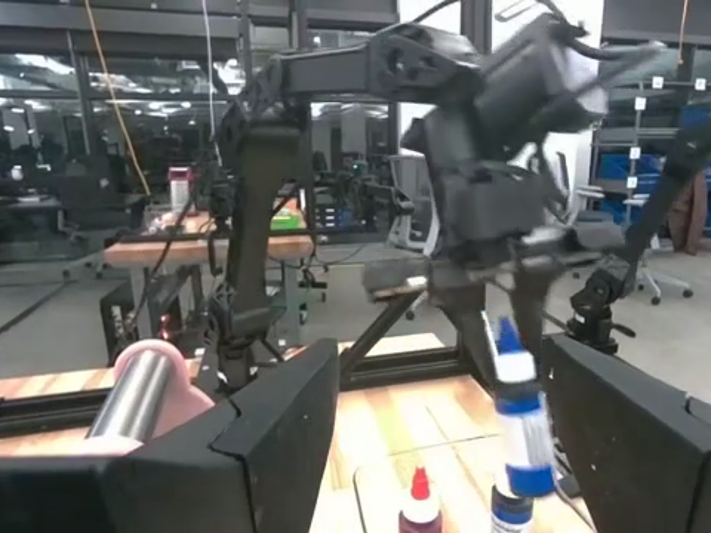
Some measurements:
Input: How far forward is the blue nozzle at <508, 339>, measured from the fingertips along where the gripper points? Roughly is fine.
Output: That'd be 20 centimetres.
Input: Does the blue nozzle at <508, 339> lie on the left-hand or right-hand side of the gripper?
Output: Easy: right.
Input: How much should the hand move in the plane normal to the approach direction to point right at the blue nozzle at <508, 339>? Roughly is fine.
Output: It's 6 centimetres right and 10 centimetres down.
